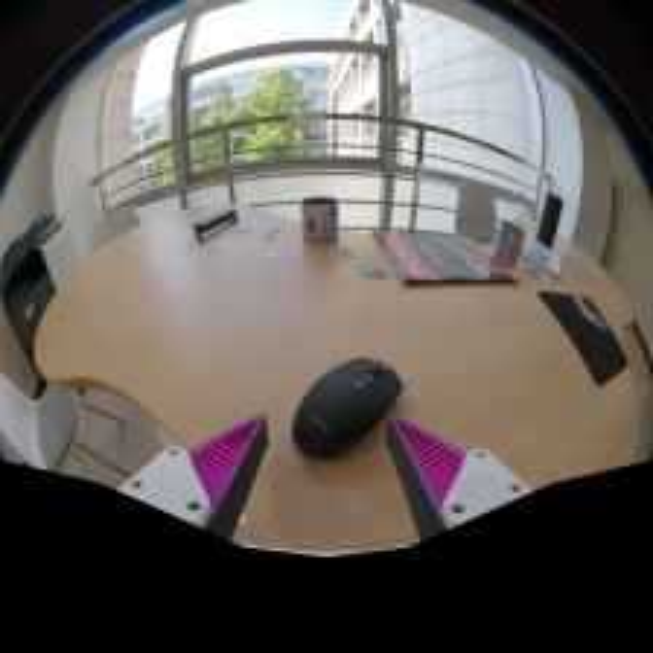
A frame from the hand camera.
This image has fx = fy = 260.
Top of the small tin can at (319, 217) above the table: 82 mm.
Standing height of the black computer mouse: 37 mm.
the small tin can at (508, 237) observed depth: 434 mm.
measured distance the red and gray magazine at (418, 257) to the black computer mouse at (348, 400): 340 mm.
